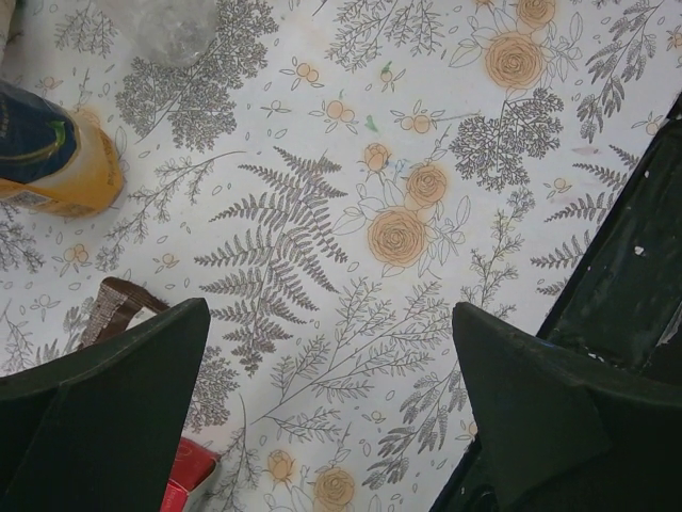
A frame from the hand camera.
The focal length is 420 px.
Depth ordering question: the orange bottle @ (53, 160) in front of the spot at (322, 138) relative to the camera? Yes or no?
Yes.
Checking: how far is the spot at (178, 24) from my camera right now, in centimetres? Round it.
It's 30 cm away.
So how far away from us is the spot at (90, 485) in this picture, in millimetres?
It's roughly 83 mm from the lens.
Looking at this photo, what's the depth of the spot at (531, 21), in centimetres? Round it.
About 29 cm from the camera.
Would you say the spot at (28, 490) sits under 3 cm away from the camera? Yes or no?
No.
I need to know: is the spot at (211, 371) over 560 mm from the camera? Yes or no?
No.
